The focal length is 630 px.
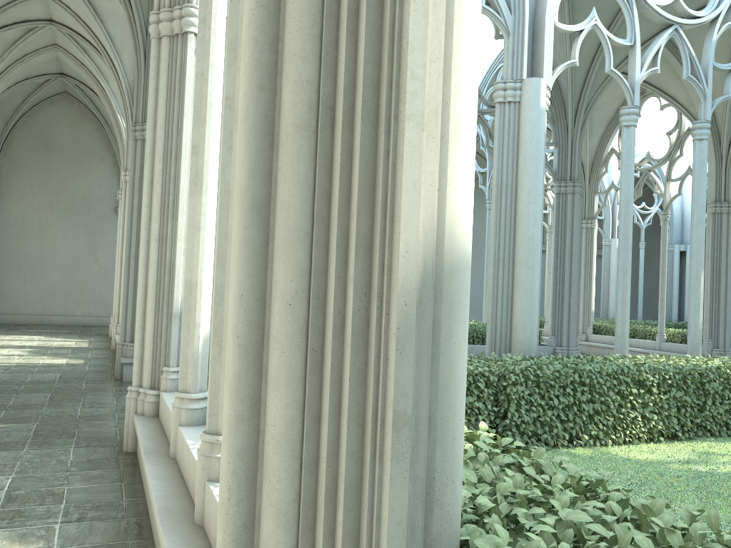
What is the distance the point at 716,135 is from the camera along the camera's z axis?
596 inches

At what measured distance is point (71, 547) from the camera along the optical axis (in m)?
3.64

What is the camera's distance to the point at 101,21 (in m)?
13.3

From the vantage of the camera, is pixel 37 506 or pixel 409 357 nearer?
pixel 409 357

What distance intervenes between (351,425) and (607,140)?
63.6ft

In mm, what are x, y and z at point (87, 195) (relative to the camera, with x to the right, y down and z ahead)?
(-9434, -2652, 21479)

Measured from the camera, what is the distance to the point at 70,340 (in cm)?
1609

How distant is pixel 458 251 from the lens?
1.69 metres

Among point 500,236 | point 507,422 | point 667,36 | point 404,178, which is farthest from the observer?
point 667,36

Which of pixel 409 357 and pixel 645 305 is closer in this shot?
pixel 409 357

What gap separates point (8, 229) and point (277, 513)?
22.3 metres

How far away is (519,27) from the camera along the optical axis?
24.0 ft

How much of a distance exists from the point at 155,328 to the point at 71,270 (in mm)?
17472

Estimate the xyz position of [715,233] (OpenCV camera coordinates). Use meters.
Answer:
(8.35, -0.96, 15.10)

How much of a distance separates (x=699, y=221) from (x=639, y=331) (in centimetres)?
1016

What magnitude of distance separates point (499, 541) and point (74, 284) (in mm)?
22102

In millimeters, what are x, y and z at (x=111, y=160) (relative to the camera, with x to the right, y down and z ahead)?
(-8755, -3917, 21779)

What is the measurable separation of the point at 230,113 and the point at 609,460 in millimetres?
4799

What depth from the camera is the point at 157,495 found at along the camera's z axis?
3.54m

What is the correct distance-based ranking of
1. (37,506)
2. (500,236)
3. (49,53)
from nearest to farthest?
(37,506) < (500,236) < (49,53)

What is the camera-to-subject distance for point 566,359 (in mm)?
6410

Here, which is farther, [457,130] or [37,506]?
[37,506]

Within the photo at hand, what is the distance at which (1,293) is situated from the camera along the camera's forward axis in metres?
20.5
